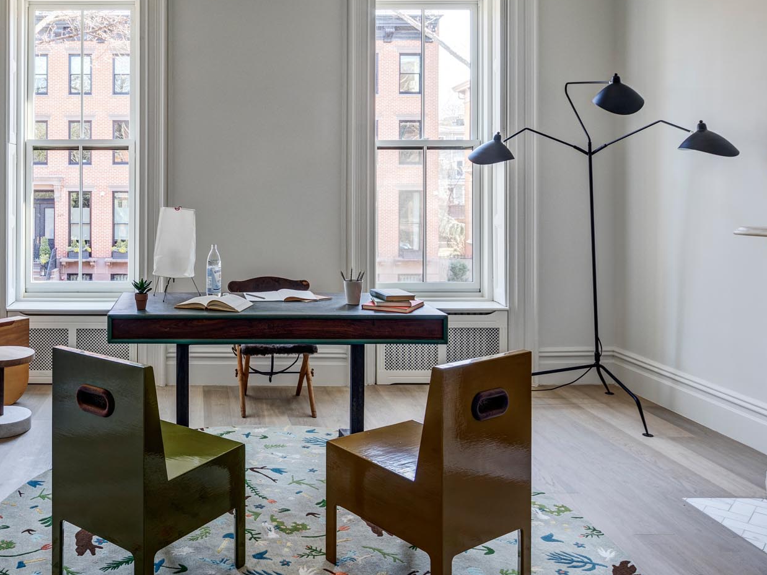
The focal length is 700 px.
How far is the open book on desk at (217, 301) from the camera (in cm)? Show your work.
Opposite edges: (176, 304), (251, 303)
Physical span: about 33.9 cm
Apparent span = sqrt((251 - 176)^2 + (304 - 303)^2) = 75 px
Distance = focal length * physical span / apparent span = 700 * 33.9 / 75 = 316.4 cm
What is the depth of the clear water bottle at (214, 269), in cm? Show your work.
Opposite edges: (214, 244), (213, 295)
Physical span: about 25.0 cm
Apparent span = sqrt((214 - 213)^2 + (295 - 244)^2) = 51 px
Distance = focal length * physical span / apparent span = 700 * 25.0 / 51 = 343.1 cm
